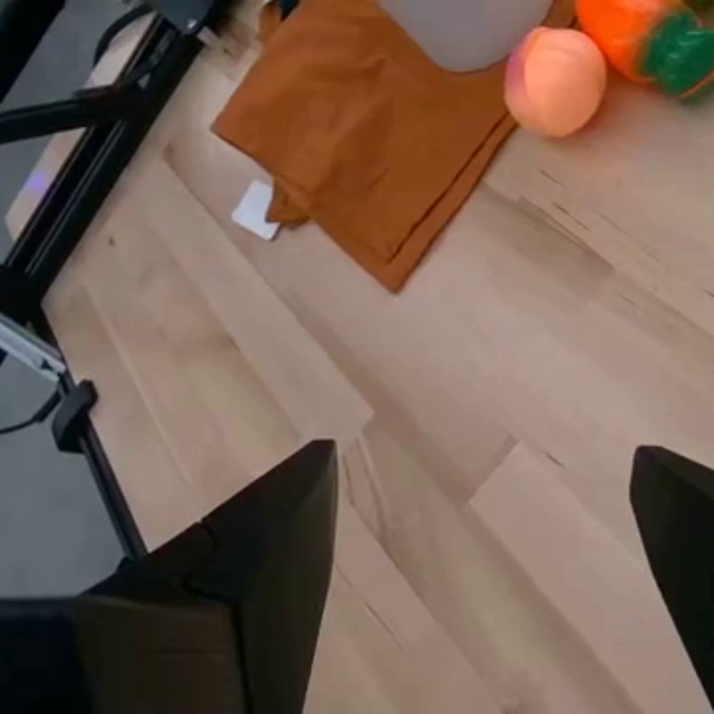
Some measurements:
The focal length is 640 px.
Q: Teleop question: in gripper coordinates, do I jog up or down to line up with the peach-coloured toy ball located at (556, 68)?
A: Go up.
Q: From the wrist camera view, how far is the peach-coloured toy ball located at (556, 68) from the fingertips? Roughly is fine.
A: Around 0.26 meters, I'd say.
